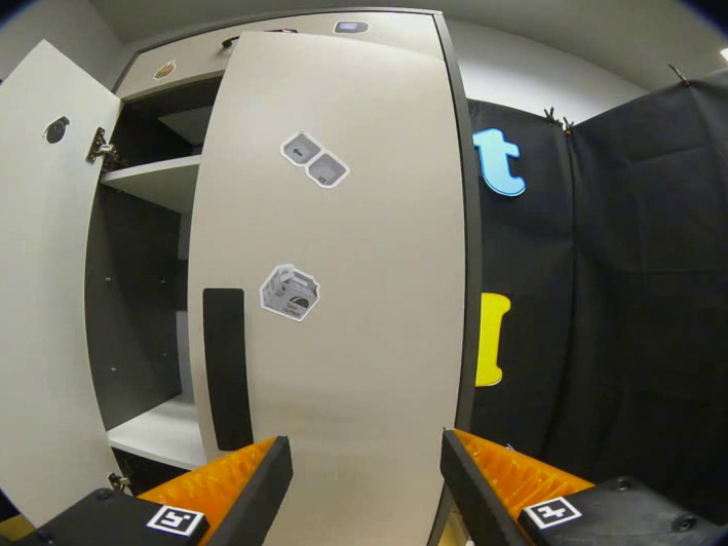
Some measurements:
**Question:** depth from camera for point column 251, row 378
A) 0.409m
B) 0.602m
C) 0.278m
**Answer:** C)

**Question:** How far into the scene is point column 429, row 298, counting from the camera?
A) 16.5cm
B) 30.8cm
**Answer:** B)

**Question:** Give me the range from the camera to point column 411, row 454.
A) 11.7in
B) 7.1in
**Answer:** A)

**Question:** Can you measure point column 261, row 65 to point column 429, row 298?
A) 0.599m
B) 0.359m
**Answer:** B)

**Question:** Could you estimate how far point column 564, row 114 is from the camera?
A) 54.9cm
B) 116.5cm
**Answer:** B)

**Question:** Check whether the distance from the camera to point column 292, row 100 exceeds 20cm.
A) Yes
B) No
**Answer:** A)

